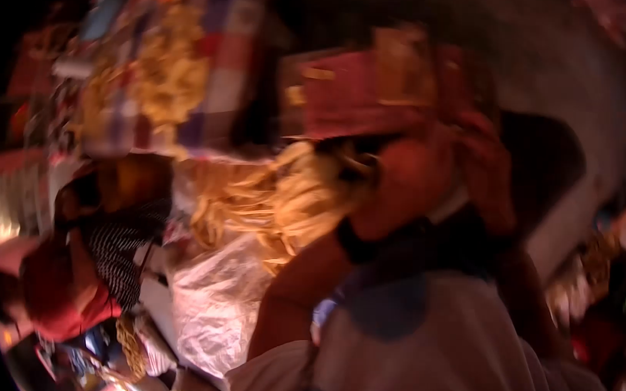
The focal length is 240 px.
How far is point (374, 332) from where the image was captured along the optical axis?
8.16 inches

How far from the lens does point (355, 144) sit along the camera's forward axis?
428mm

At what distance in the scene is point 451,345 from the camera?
15.7cm

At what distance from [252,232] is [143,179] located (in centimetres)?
59.4

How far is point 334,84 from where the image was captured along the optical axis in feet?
1.191

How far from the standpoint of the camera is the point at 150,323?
1148 millimetres

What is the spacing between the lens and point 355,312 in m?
0.247

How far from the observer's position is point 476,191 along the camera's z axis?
229 mm

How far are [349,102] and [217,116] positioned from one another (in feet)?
0.722

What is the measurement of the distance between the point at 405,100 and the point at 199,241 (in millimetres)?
712

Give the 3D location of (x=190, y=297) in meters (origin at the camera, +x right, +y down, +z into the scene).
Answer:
(-0.460, 0.361, 0.729)

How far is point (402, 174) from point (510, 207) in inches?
5.92

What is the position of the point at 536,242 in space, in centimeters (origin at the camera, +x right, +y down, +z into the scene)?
(32.0, 6.2, 22.2)

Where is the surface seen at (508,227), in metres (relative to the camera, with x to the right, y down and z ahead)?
(0.240, 0.035, 0.218)

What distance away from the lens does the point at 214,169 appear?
2.306 feet

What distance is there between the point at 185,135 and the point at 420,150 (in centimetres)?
35.4

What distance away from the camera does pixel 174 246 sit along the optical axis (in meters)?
0.829
